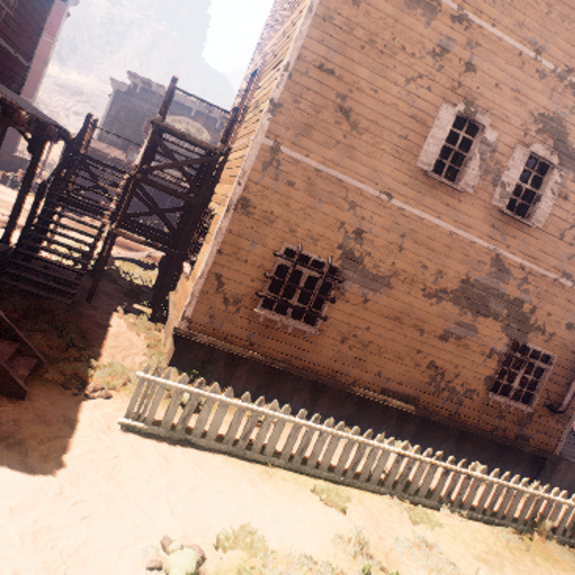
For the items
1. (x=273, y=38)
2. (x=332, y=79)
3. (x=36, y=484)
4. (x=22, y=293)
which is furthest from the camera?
(x=273, y=38)

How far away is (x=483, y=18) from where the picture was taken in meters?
10.1

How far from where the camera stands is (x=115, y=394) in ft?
27.2

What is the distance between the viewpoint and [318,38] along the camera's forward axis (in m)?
9.38

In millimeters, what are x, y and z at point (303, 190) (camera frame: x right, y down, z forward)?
(308, -1960, 9923)

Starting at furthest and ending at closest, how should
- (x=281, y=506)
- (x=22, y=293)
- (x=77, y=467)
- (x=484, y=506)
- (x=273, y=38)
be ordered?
(x=273, y=38) → (x=22, y=293) → (x=484, y=506) → (x=281, y=506) → (x=77, y=467)

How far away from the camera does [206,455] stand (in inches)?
299

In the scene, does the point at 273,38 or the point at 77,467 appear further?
the point at 273,38

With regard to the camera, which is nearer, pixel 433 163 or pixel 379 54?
pixel 379 54

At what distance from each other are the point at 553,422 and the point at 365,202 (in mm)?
7531

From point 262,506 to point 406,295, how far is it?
5788 millimetres

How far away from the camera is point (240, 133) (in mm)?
11948

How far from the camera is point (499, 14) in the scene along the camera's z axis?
10165mm

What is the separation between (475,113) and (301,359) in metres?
6.32

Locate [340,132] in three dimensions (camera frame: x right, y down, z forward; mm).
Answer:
(1057, -3111, 9884)

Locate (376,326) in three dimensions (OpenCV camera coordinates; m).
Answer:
(1.94, 0.82, 10.97)

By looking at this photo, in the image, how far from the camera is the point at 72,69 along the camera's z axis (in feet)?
250

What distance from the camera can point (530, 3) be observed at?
404 inches

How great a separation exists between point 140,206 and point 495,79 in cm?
2527

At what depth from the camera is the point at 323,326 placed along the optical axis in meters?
10.7

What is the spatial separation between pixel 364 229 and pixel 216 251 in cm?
309

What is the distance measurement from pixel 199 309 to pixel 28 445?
14.4ft

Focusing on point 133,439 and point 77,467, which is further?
point 133,439
